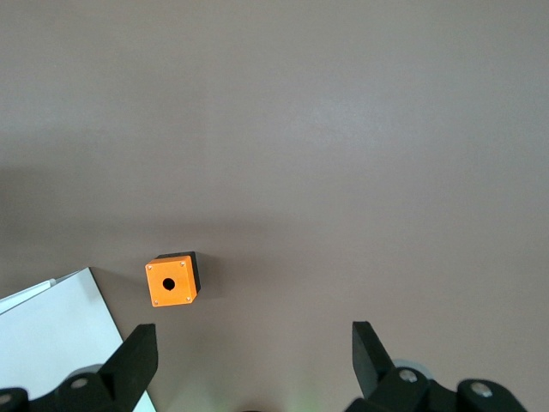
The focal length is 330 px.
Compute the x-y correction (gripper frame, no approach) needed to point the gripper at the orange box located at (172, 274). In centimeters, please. 16.2cm to the left / 10.0cm down
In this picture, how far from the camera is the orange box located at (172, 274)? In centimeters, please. approximately 56.4cm
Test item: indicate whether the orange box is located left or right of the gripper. left
